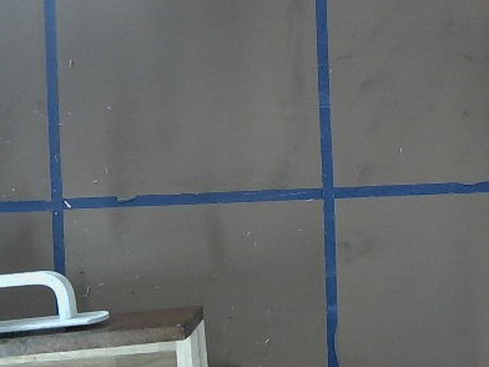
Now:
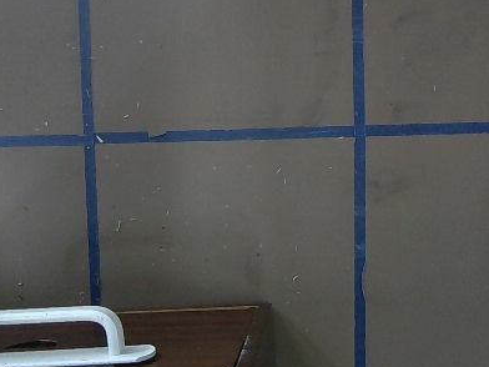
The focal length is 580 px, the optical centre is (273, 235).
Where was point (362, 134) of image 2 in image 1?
[331, 196]
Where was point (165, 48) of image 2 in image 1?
[133, 113]
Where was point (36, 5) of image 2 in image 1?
[4, 73]
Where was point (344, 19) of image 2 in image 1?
[311, 84]
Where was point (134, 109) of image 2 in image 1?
[102, 174]
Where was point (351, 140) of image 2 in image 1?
[320, 202]
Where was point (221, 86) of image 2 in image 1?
[190, 151]
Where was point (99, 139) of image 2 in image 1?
[67, 204]
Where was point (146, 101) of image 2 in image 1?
[115, 166]
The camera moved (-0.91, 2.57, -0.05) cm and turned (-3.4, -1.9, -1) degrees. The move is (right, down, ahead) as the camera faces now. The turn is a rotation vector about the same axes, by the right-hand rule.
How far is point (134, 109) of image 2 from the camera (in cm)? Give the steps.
In image 1: (102, 174)
Lens distortion: small
With the camera's turn undone = (102, 174) rotated by (3.4, 1.9, 1) degrees = (123, 137)
Parallax in y = 137 - 109 = 28 px
Pixels from centre = 137 - 235 = -98 px
Depth = (focal length * move down - pixels from centre * move ahead) / parallax = (580 * 2.57 - (-98) * (-0.05)) / 28 = (1490.6 - 4.9) / 28 = 1485.7 / 28 = 53.1 cm
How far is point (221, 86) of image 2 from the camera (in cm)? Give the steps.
In image 1: (190, 151)
Lens distortion: small
With the camera's turn undone = (190, 151) rotated by (3.4, 1.9, 1) degrees = (211, 115)
Parallax in y = 115 - 86 = 29 px
Pixels from centre = 115 - 235 = -120 px
Depth = (focal length * move down - pixels from centre * move ahead) / parallax = (580 * 2.57 - (-120) * (-0.05)) / 29 = (1490.6 - 6) / 29 = 1484.6 / 29 = 51.2 cm
